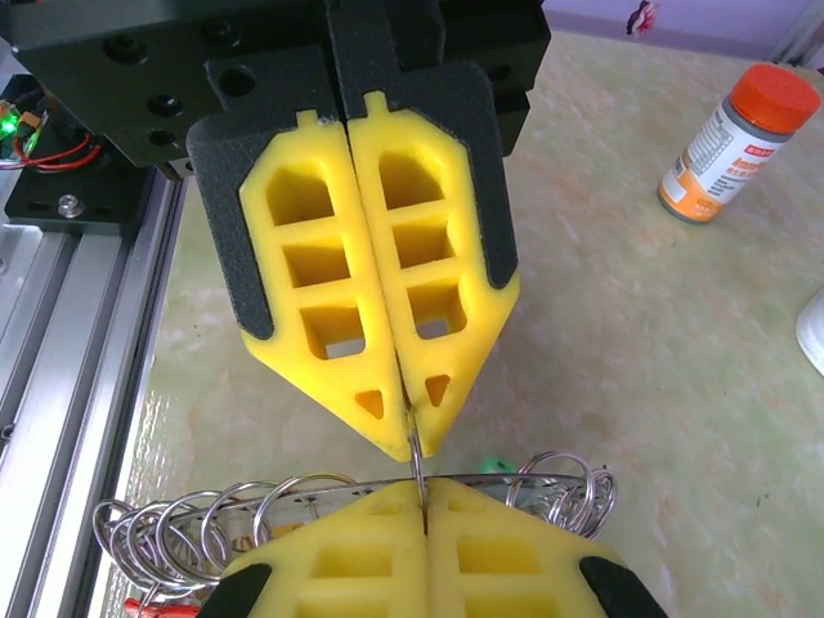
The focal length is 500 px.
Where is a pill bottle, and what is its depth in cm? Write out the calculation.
Pixel: (770, 102)
Opposite edges: (709, 119), (760, 167)
Size in pixels = √((760 - 709)² + (167 - 119)²) = 70 px
Physical size ≈ 4.9 cm
Distance from the camera = focal length × physical size / size in pixels = 500 × 4.9 / 70 = 35.0 cm
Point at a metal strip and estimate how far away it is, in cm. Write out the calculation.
Pixel: (110, 408)
Opposite edges: (91, 394), (132, 405)
Size in pixels = √((132 - 91)² + (405 - 394)²) = 42 px
Physical size ≈ 2.1 cm
Distance from the camera = focal length × physical size / size in pixels = 500 × 2.1 / 42 = 25.0 cm
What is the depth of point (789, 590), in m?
0.256
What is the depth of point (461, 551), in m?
0.070
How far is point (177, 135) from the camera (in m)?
0.110
